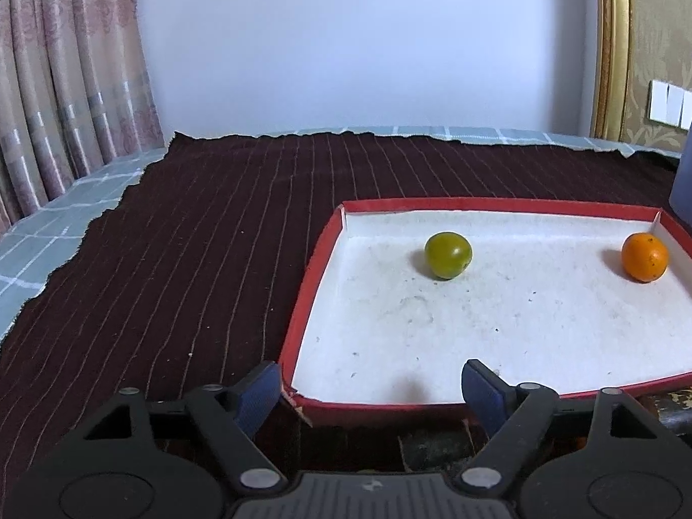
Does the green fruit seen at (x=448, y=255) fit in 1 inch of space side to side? No.
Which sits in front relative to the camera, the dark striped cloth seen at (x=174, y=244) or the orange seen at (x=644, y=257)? The orange.
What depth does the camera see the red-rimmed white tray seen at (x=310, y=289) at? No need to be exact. Its depth is about 9 inches.
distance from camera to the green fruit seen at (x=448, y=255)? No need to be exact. I'd say 10 inches.
